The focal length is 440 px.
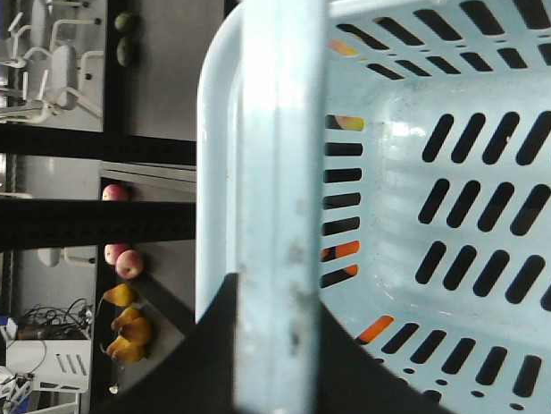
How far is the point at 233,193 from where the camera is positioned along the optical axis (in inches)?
8.37

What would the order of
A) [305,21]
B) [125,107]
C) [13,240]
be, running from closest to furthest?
[305,21]
[13,240]
[125,107]

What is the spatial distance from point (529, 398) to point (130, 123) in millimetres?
1363

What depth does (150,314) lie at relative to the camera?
130.5 centimetres

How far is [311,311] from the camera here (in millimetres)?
71

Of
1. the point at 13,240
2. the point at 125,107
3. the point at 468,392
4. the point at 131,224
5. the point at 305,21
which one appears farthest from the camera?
the point at 125,107

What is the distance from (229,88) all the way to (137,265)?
3.907ft

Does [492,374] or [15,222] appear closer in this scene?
[492,374]

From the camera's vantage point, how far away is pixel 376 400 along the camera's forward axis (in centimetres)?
6.7

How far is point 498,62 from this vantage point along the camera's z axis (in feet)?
0.774

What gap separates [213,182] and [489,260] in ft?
0.598

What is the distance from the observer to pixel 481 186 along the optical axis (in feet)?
0.917

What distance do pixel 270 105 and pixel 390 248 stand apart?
0.877 ft

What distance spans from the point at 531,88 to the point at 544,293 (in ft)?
0.384

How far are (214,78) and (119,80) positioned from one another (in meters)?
1.362

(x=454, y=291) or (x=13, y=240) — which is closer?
(x=454, y=291)

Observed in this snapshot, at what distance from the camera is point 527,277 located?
26.8 centimetres

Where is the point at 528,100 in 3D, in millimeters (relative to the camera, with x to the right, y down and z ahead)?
(144, -61, 255)

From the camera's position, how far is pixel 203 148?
211mm

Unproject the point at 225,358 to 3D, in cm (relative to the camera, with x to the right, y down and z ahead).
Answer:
(-0.9, 2.6, 7.8)

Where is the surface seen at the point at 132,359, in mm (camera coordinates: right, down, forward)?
(-415, 443, 1301)

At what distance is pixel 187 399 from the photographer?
0.218 feet

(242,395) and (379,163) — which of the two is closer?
(242,395)
